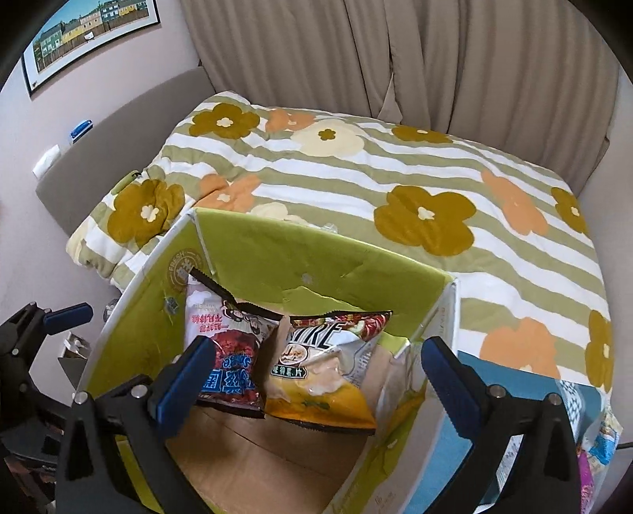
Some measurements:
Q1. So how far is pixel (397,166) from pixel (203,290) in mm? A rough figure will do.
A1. 755

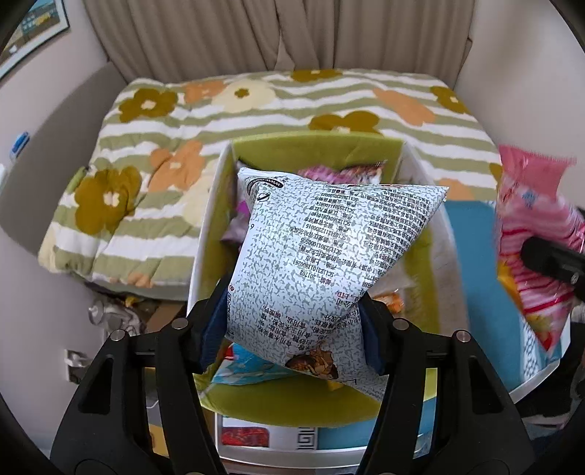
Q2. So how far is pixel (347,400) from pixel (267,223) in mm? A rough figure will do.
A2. 184

